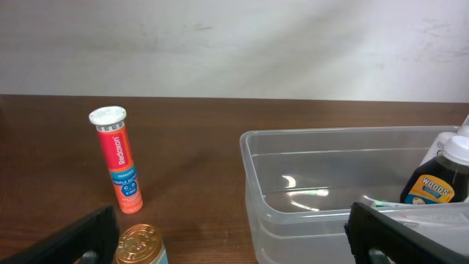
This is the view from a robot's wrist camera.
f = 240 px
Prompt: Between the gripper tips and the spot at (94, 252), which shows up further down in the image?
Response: The spot at (94, 252) is further down in the image.

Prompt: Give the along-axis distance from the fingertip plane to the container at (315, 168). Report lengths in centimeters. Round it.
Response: Looks like 21 cm.

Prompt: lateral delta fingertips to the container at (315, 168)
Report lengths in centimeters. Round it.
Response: Something like 11 cm to the right.

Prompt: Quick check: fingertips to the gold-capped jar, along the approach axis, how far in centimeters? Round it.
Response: About 7 cm.

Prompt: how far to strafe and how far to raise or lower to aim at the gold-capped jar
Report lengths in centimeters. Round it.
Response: Adjust 8 cm to the left and 11 cm down.

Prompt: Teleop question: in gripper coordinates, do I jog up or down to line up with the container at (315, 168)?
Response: In the gripper frame, pointing straight at the container at (315, 168) requires the gripper to move down.

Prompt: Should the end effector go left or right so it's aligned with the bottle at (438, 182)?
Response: Should be right.

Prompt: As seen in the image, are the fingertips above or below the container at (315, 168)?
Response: The fingertips appear below the container at (315, 168) in the image.

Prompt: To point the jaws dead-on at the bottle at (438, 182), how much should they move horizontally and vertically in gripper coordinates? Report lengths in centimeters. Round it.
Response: In the gripper frame, pointing the fingers straight at the bottle at (438, 182) calls for a shift of 24 cm to the right and 10 cm down.

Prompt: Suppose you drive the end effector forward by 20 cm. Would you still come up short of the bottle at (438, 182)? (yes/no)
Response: no

